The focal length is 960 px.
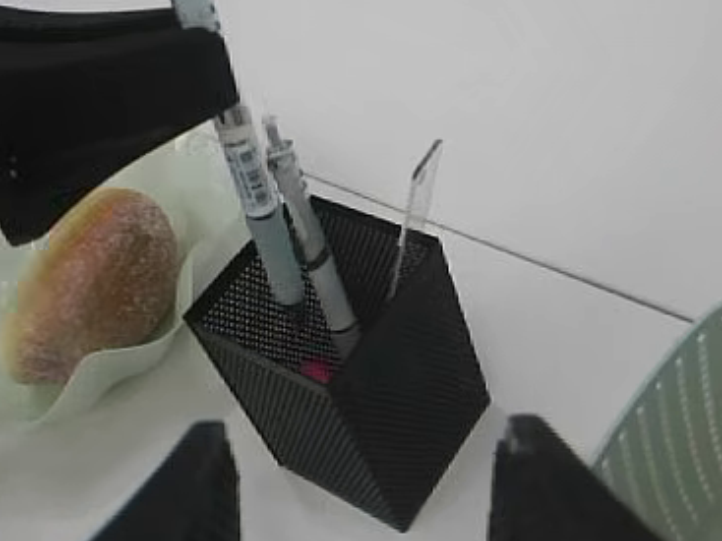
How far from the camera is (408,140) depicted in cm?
55.6

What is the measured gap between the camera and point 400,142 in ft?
1.825

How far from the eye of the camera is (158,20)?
282 mm

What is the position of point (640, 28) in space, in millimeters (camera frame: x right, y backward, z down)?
(164, -562, -142)

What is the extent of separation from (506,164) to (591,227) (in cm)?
6.8

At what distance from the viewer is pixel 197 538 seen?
0.310ft

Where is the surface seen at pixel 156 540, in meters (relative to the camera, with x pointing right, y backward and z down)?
(-0.019, -0.089, 0.024)

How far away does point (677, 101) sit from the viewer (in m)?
0.514

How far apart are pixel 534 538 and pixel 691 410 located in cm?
24.9

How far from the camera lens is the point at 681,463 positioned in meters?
0.336

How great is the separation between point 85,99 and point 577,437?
0.244 meters

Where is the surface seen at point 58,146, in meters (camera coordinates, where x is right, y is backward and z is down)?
(-0.086, -0.274, -0.035)

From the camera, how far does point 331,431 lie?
0.350m

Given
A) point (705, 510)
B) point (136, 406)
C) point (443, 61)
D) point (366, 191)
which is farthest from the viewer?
point (443, 61)

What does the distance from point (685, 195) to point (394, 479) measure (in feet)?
0.690

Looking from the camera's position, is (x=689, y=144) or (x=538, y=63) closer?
(x=689, y=144)

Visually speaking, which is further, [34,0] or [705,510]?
[34,0]

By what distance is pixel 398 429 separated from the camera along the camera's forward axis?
1.194 feet

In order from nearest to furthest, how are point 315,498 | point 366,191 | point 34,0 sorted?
point 315,498 → point 366,191 → point 34,0

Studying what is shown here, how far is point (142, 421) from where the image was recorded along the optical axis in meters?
0.474

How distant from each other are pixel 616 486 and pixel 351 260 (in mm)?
145

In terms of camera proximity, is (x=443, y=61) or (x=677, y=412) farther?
(x=443, y=61)

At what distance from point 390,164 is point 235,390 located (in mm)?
204
